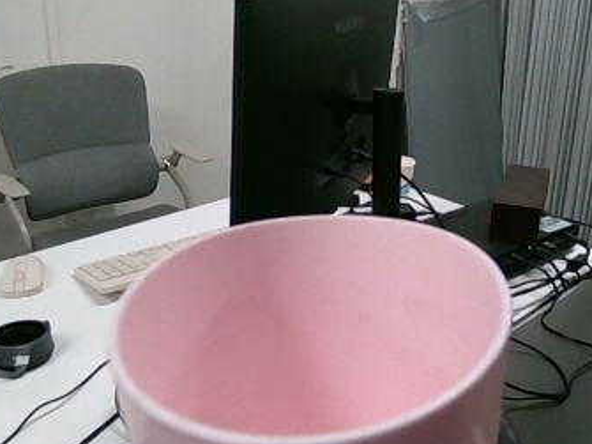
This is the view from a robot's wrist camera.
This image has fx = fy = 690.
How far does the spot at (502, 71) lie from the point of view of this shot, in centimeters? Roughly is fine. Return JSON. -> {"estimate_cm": 255}
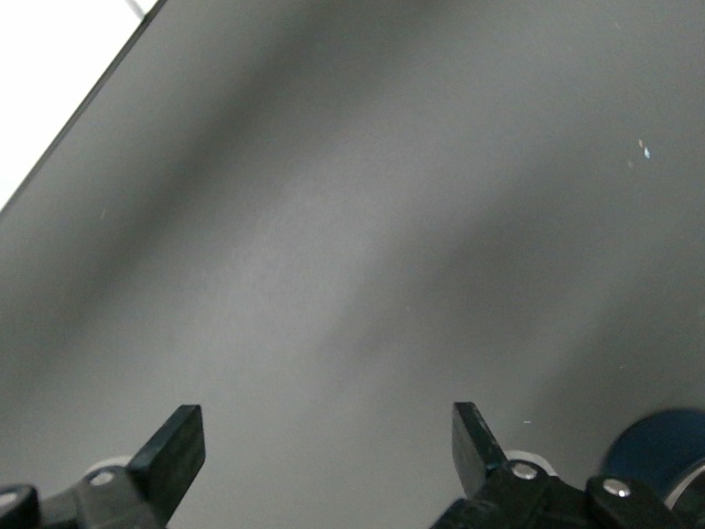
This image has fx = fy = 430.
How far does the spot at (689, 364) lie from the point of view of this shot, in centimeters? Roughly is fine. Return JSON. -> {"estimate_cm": 42}
